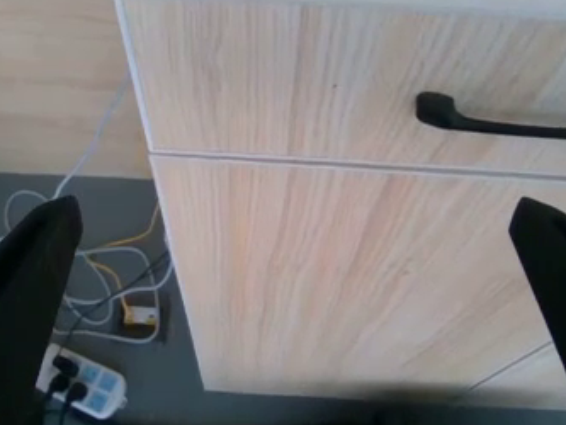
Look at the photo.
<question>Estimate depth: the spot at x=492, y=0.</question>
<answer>I'd estimate 24.3 centimeters.</answer>
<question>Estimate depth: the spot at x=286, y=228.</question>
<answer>I'd estimate 41.7 centimeters.</answer>
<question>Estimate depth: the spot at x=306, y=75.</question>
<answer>I'd estimate 28.3 centimeters.</answer>
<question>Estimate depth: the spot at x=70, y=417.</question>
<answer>I'd estimate 86.1 centimeters.</answer>
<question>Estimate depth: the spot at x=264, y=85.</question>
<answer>I'd estimate 28.9 centimeters.</answer>
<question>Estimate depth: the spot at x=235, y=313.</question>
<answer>I'd estimate 56.8 centimeters.</answer>
